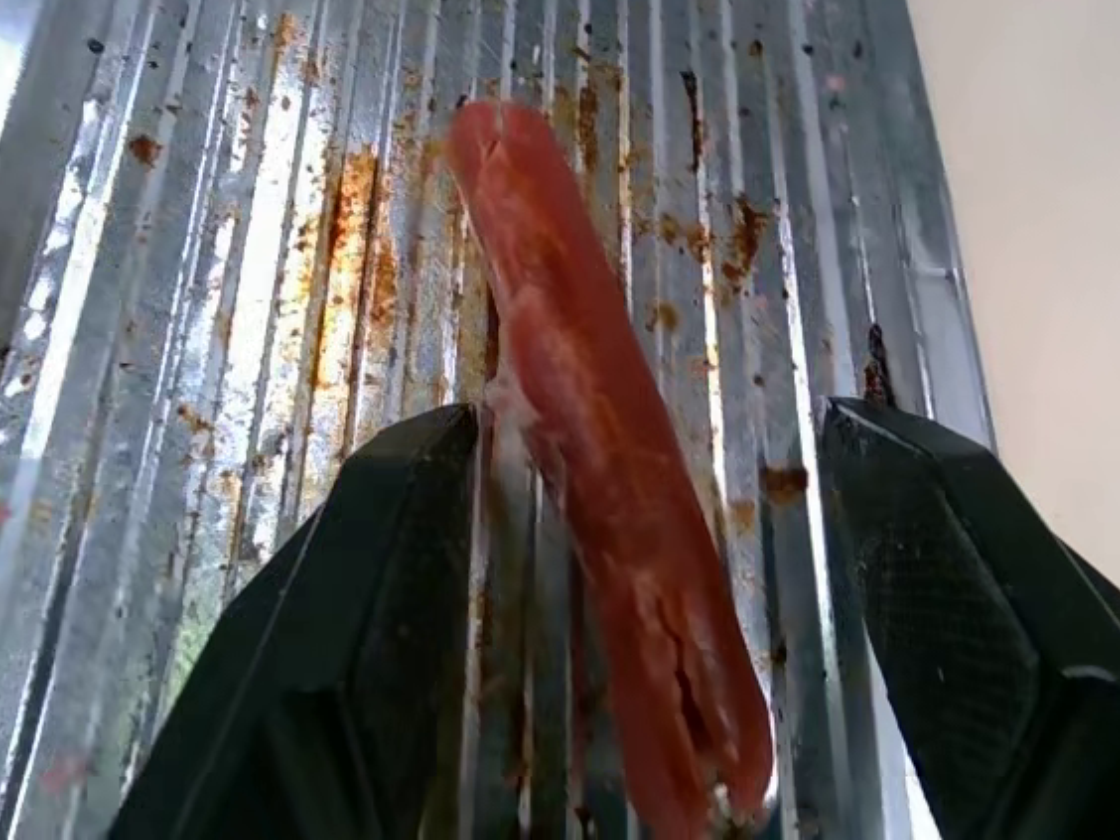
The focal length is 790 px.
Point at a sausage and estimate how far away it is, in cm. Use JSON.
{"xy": [688, 700], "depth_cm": 8.5}
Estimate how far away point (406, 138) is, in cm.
12.3
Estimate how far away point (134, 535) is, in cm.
9.9
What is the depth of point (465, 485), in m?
0.104
